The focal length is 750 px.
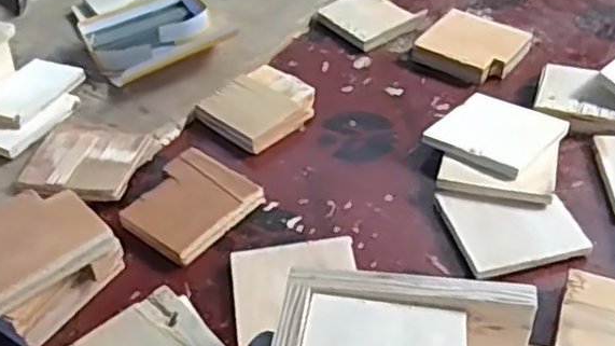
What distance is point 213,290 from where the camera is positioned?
556mm

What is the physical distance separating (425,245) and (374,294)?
0.153 metres

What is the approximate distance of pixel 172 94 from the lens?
72.4 cm

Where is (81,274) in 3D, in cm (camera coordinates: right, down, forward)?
(-15.9, 7.1, 52.9)

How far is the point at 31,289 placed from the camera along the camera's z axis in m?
0.496

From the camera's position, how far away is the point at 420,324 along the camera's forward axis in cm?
41.6

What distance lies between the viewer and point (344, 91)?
718mm

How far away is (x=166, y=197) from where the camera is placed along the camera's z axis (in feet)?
1.981

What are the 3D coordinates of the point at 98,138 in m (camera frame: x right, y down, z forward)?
(-0.183, -0.030, 0.662)

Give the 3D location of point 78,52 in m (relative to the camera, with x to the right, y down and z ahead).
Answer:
(-0.234, -0.123, 0.772)

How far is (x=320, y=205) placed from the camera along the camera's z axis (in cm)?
60.7

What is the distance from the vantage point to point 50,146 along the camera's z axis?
65.5 cm

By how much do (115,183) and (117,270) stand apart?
8.4 cm

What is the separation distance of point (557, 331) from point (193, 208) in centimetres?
28.7

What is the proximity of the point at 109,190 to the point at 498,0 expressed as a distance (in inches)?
18.50

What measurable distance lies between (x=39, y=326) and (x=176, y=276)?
0.100m

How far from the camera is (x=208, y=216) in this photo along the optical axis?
0.587 m

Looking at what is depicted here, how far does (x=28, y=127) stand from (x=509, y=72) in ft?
1.475
